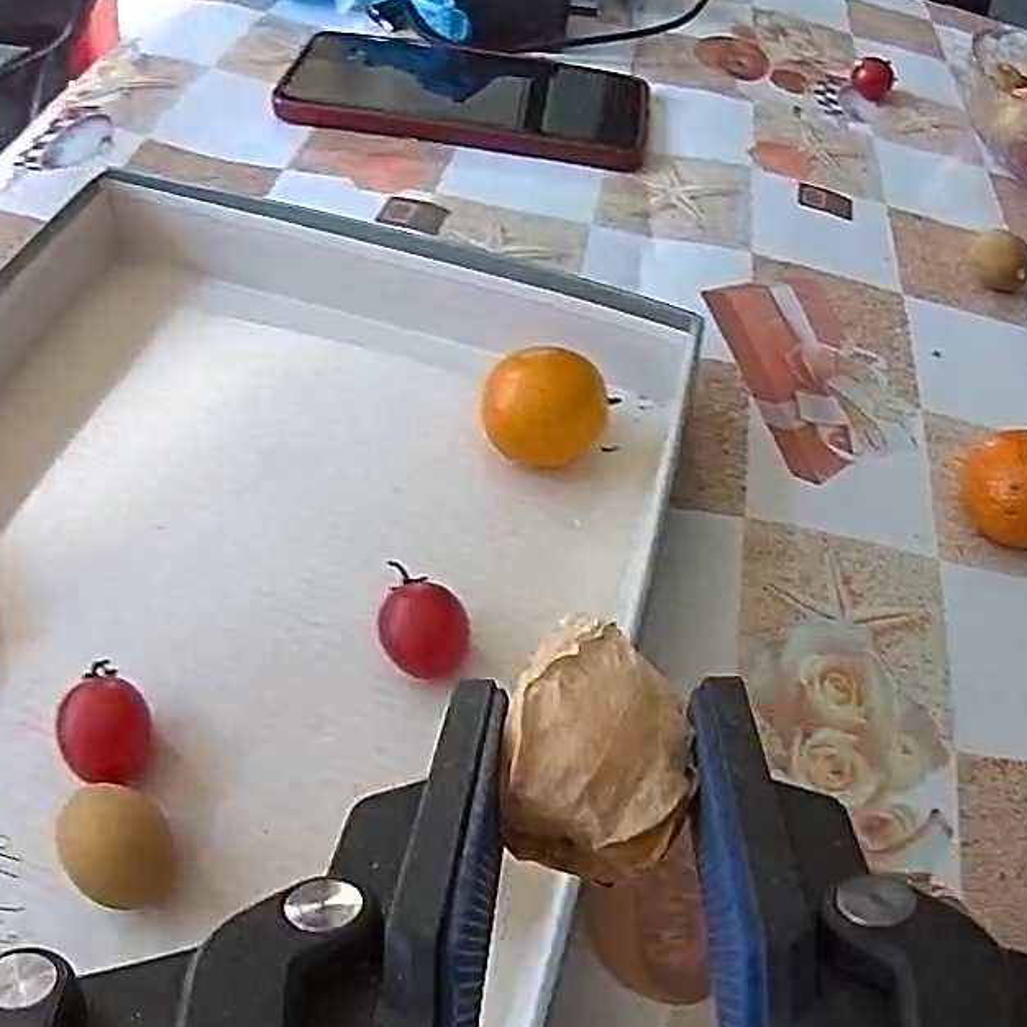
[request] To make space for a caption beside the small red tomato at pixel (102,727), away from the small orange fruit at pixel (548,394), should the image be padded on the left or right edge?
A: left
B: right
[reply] A
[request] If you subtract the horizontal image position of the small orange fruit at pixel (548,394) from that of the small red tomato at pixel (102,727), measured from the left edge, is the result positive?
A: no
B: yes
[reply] A
